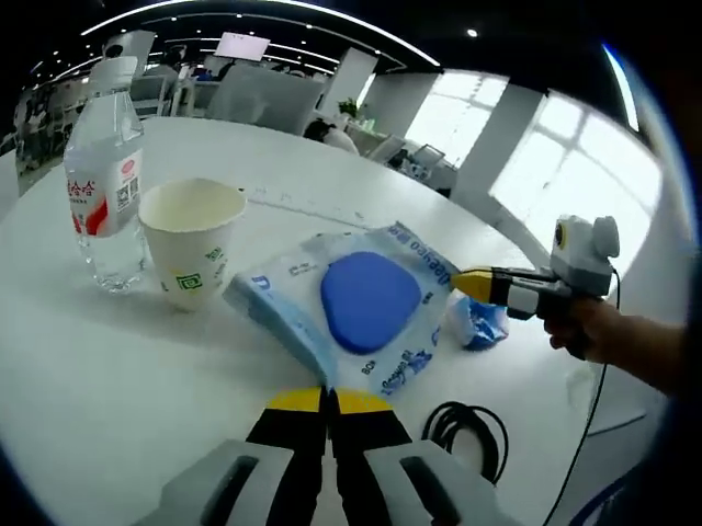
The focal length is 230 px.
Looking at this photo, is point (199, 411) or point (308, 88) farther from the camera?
point (308, 88)

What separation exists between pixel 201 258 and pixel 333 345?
0.102m

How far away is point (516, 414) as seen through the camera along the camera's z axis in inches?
7.18

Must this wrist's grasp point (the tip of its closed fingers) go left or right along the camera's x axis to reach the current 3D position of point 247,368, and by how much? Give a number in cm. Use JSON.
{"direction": "left", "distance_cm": 6.3}

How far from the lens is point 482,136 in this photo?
7.074ft

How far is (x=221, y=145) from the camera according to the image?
0.386 metres

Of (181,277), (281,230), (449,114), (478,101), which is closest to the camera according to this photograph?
(181,277)

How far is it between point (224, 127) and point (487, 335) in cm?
74.7

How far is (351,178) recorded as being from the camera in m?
0.448

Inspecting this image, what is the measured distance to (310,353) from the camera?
0.121m

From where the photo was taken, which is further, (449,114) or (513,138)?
(449,114)

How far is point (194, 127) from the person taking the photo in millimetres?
446

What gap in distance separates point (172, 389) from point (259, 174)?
33.1 centimetres

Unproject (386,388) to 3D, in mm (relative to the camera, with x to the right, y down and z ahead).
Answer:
(29, 73, 140)

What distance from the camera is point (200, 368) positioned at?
5.09 inches

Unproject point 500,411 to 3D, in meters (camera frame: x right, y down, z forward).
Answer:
(0.176, 0.148, 0.181)

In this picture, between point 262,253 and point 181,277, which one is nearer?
point 181,277

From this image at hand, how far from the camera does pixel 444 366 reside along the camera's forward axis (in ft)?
0.662

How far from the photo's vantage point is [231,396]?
126mm

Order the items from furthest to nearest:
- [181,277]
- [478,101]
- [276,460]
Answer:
[478,101] → [181,277] → [276,460]

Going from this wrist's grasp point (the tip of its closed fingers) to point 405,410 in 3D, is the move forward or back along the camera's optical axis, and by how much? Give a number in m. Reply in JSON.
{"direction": "forward", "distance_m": 0.036}

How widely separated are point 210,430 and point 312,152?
1.819 feet

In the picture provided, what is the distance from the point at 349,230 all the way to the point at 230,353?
214 millimetres

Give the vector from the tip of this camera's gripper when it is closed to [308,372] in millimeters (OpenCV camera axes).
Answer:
(-22, 18, 34)

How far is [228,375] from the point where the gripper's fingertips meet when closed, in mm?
77

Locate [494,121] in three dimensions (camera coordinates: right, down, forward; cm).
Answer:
(189.7, -195.7, 193.8)

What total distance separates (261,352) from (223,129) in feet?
1.986
